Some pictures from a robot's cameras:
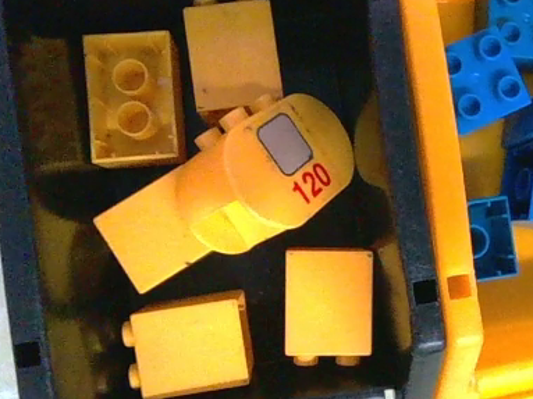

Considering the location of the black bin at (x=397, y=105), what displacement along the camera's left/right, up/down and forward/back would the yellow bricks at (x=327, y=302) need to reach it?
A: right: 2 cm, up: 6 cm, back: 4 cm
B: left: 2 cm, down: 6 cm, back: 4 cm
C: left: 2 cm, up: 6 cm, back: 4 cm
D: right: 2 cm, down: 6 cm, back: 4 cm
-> A
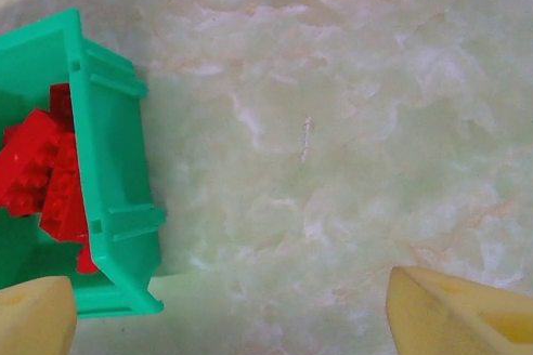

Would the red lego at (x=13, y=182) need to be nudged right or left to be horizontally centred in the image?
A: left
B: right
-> B
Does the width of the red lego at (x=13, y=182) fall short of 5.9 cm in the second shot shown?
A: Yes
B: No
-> A
